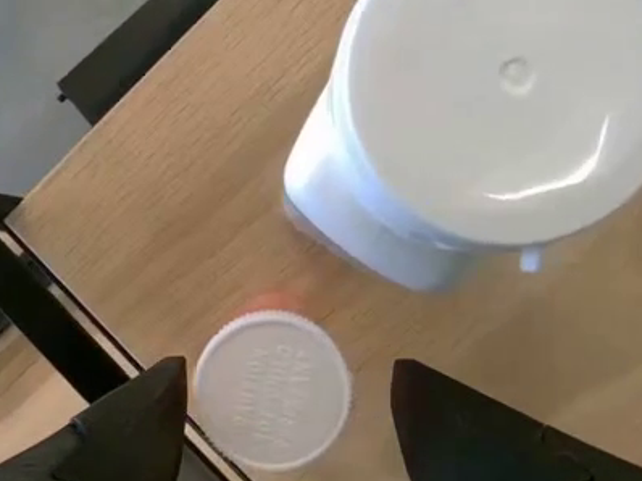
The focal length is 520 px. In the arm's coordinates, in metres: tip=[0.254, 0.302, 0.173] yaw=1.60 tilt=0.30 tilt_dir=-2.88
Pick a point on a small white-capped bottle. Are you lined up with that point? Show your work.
Small white-capped bottle: at (273, 391)
Where the gripper would land: (300, 384)
Error right in the image ≈ -0.006 m
Error up in the image ≈ 0.002 m
Image right, in the arm's axes = (cos(yaw), sin(yaw)) = (cos(1.60), sin(1.60)) = (-0.029, 1.000)
Image up, in the arm's axes = (-sin(yaw), cos(yaw)) = (-1.000, -0.029)
Move = error right × image right + error up × image up = -0.006 × (-0.029, 1.000) + 0.002 × (-1.000, -0.029) = (-0.002, -0.006) m
Target = tip + move = (0.254, 0.302) + (-0.002, -0.006) = (0.252, 0.296) m
Distance to move = √((-0.002)² + (-0.006)²) = 0.006 m
Lined up (within 0.02 m)? 0.006 < 0.02, so yes
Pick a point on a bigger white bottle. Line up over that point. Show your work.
Bigger white bottle: at (491, 136)
Where the gripper would land: (300, 384)
Error right in the image ≈ 0.020 m
Error up in the image ≈ 0.040 m
Image right, in the arm's axes = (cos(yaw), sin(yaw)) = (cos(1.60), sin(1.60)) = (-0.029, 1.000)
Image up, in the arm's axes = (-sin(yaw), cos(yaw)) = (-1.000, -0.029)
Move = error right × image right + error up × image up = 0.020 × (-0.029, 1.000) + 0.040 × (-1.000, -0.029) = (-0.041, 0.019) m
Target = tip + move = (0.254, 0.302) + (-0.041, 0.019) = (0.213, 0.321) m
Distance to move = √((-0.041)² + 0.019²) = 0.045 m
Lined up before the move (within 0.02 m)? 0.045 ≥ 0.02, so no
